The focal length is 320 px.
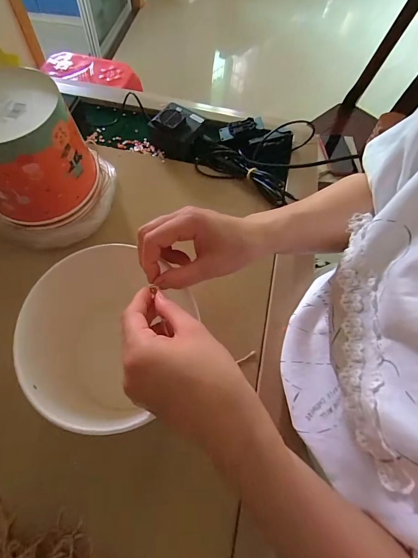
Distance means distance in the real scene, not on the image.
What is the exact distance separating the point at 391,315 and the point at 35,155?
37.8 cm

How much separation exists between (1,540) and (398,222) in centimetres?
46.8

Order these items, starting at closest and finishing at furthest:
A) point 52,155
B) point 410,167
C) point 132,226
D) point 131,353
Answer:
point 131,353, point 410,167, point 52,155, point 132,226

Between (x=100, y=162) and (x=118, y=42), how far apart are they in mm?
2343

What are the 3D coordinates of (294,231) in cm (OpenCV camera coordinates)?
(8.3, -5.4, 33.5)

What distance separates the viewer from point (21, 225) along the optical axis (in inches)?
16.05

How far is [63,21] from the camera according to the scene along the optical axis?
188.8 cm

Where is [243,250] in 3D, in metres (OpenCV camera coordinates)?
(0.026, -0.029, 0.285)

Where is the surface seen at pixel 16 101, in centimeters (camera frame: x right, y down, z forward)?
(-23.0, -21.2, 32.2)

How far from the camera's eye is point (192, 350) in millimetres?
220

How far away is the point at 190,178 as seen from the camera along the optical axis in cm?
50.9

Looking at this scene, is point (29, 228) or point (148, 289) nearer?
point (148, 289)

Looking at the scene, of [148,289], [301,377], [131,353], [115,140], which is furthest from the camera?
[115,140]

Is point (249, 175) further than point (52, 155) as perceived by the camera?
Yes

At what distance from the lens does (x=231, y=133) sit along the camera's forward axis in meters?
0.538

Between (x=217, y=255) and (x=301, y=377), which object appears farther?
(x=301, y=377)

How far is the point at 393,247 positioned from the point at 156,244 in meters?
0.205

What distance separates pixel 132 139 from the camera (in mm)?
545

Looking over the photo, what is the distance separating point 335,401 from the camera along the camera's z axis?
36.3 centimetres

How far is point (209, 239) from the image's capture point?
273mm

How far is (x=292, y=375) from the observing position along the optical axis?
395 mm

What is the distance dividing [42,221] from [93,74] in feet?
2.249

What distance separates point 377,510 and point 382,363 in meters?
0.104
